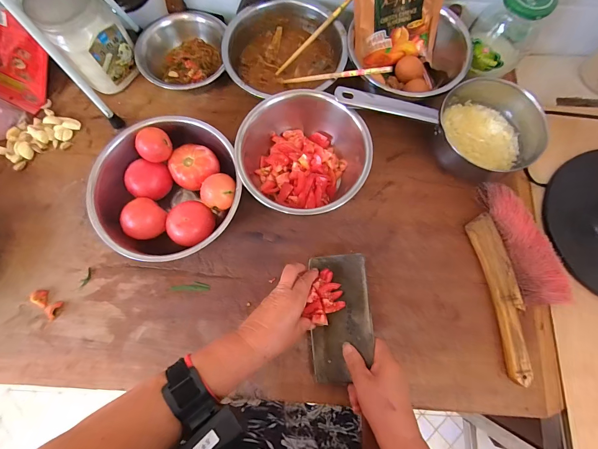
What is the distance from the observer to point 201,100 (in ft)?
1.759

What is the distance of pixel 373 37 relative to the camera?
1.590 ft

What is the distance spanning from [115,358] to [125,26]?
0.562 meters

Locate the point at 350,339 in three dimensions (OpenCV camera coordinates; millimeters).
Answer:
(72, 162, 412)

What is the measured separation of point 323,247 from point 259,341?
188 millimetres

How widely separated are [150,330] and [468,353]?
477mm

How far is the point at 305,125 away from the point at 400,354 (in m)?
0.402

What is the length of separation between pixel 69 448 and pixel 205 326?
206 mm

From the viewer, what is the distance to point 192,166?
1.500ft

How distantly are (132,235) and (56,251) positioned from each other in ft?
0.498

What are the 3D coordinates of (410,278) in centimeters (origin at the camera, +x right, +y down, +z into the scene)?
(17.5, 8.5, 45.8)

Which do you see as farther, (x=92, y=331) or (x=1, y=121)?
(x=1, y=121)

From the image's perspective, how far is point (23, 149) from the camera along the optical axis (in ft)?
1.643

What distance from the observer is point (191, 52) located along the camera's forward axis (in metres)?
0.530

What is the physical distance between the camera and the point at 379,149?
20.27 inches

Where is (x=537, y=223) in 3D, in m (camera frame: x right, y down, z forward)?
(0.392, -0.001, 0.481)

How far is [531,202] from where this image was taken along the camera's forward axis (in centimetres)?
50.3

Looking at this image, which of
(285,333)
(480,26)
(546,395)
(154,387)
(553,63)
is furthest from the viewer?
(553,63)

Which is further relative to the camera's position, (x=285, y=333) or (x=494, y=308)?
(x=494, y=308)

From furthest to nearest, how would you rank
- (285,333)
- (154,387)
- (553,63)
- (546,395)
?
(553,63), (546,395), (285,333), (154,387)

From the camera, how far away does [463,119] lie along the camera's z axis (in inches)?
19.74

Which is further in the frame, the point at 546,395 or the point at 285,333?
the point at 546,395

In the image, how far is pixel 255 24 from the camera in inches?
19.84
